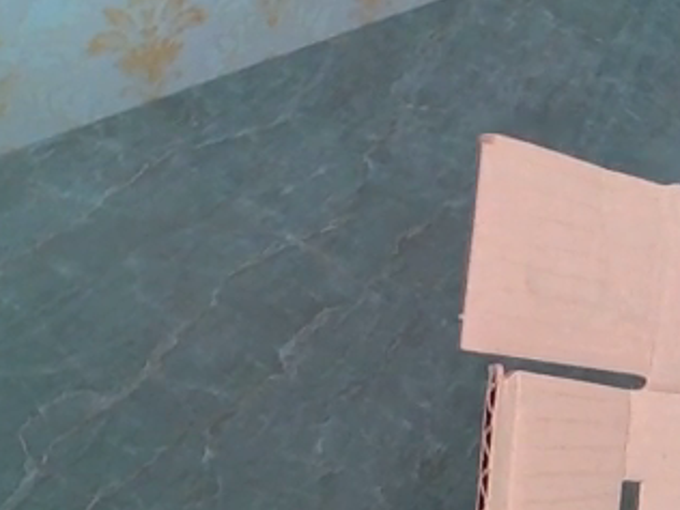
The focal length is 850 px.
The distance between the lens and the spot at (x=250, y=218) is 38 centimetres.
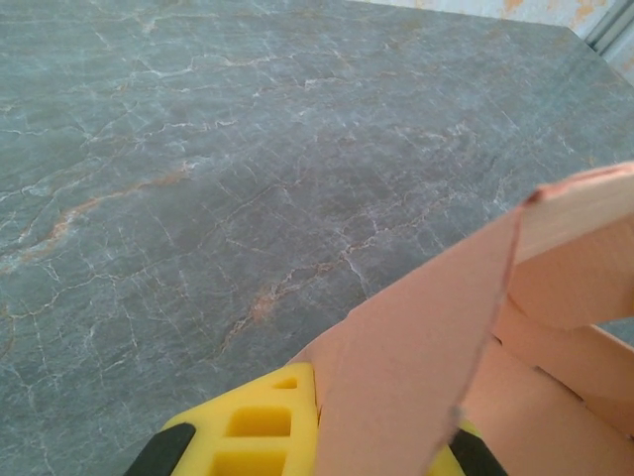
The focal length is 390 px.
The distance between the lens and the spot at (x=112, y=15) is 31 centimetres.
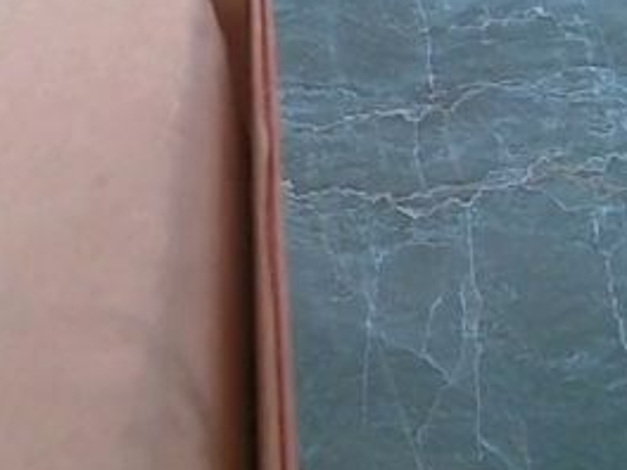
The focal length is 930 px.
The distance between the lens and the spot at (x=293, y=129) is 17 centimetres.
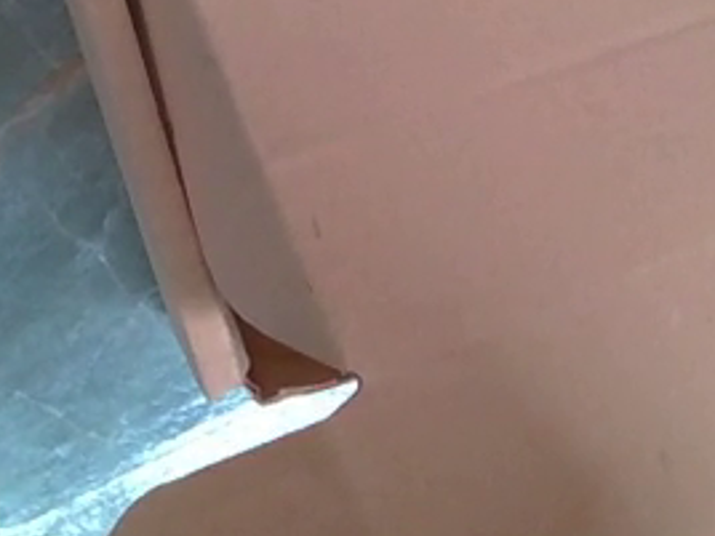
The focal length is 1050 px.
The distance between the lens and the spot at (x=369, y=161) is 11 centimetres.
